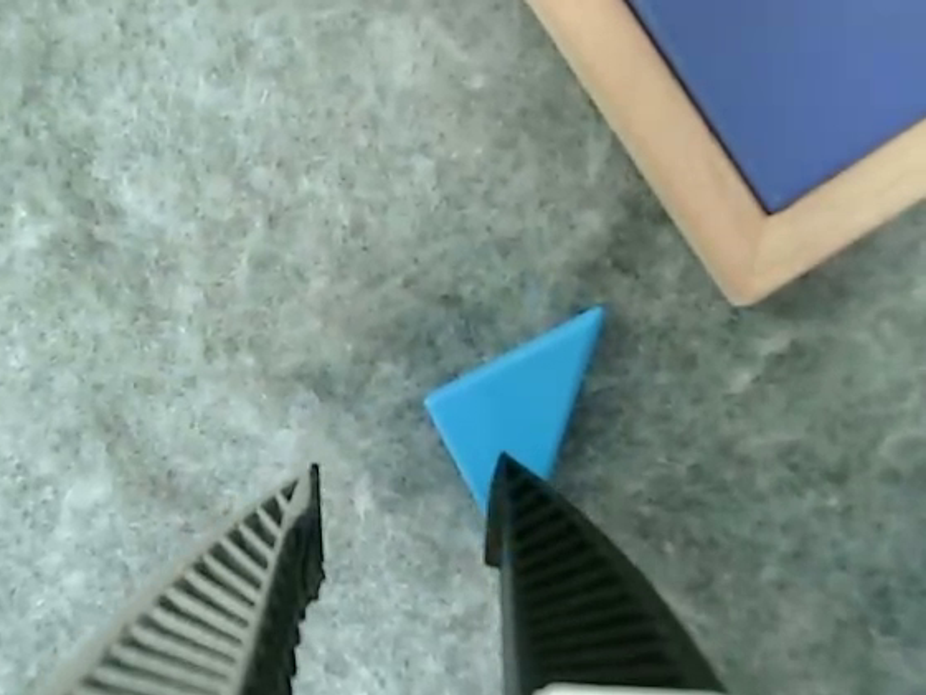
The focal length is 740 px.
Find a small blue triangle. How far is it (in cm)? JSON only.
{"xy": [509, 405], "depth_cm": 13.0}
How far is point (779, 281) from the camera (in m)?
0.121
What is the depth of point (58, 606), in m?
0.161
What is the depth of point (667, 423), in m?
0.135
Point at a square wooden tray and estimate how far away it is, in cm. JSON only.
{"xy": [755, 251], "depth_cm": 12.1}
